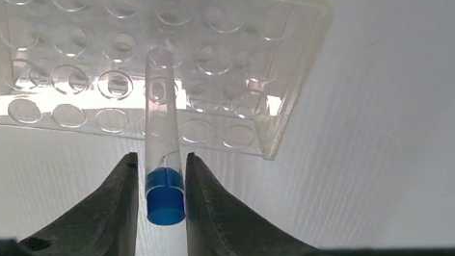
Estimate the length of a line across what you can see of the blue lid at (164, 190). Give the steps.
Physical span ≈ 1.9 cm
Opposite edges: (163, 167), (166, 224)
Span in the image = √((166 - 163)² + (224 - 167)²) = 57 px
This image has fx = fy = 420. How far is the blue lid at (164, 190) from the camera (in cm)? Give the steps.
Distance = focal length · physical span / span in the image = 420 · 1.9 / 57 = 14.0 cm
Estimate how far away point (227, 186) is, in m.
0.259
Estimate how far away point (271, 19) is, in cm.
18.8
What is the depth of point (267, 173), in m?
0.251
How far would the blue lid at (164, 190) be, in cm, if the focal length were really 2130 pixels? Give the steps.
Distance = focal length · physical span / span in the image = 2130 · 1.9 / 57 = 71.0 cm
